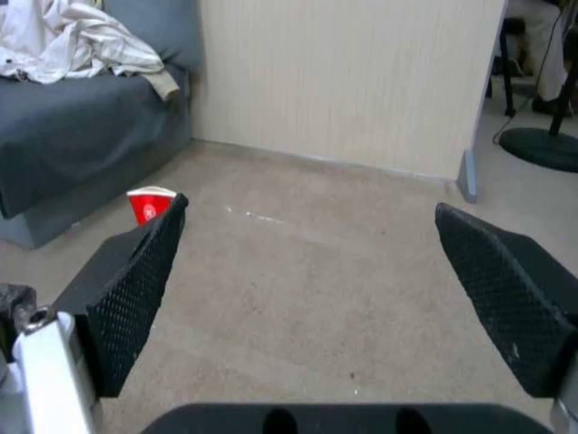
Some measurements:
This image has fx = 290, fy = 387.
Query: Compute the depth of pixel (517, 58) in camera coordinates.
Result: 200.5 centimetres, roughly.
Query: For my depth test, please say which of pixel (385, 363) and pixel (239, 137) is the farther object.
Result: Pixel (239, 137) is the farther one.
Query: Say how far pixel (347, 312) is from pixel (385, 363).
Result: That's roughly 12.3 centimetres.
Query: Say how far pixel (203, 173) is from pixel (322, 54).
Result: Roughly 59.4 centimetres.
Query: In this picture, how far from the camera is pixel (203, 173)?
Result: I'd estimate 118.0 centimetres.
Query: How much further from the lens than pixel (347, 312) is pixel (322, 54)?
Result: 47.8 centimetres.
